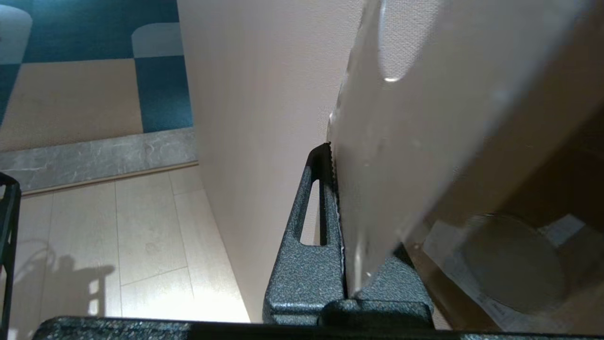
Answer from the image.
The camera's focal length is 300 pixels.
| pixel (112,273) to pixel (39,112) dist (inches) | 39.4 |
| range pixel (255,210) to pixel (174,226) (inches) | 29.1 |
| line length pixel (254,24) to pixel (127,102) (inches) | 60.1 |
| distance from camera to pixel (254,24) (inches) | 12.3 |
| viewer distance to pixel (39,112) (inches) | 57.0 |
